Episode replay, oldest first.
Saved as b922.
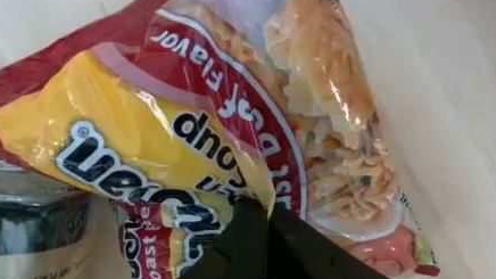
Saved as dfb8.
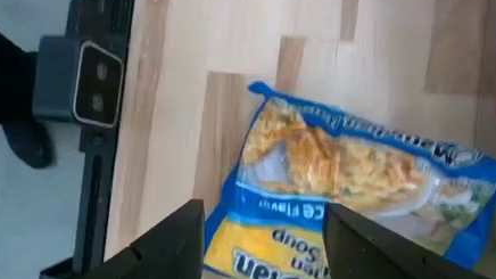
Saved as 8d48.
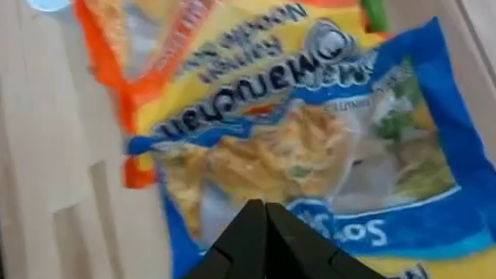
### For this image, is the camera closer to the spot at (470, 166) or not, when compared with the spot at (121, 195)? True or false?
True

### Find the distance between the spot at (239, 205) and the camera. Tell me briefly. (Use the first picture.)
Looks like 10.2 centimeters.

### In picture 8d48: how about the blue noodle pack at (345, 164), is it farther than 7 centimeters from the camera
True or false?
True

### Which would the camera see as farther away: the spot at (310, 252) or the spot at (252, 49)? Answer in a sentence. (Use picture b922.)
The spot at (252, 49) is the more distant one.

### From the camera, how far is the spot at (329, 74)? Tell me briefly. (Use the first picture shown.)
Depth: 10.1 centimeters.

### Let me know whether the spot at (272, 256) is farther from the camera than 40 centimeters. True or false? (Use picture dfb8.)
False

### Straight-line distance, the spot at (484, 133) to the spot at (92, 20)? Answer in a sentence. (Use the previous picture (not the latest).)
That's roughly 23.5 centimeters.

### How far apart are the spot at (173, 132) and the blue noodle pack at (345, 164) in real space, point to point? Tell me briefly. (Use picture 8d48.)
Estimated: 7.4 centimeters.

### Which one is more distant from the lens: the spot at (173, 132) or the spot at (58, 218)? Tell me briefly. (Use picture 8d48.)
the spot at (58, 218)

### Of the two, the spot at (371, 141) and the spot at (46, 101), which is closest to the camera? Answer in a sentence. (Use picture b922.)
The closer one is the spot at (46, 101).

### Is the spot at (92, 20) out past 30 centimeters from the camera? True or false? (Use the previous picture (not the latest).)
False

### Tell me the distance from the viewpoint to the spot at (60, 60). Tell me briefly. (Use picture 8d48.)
Estimated at 33.8 centimeters.

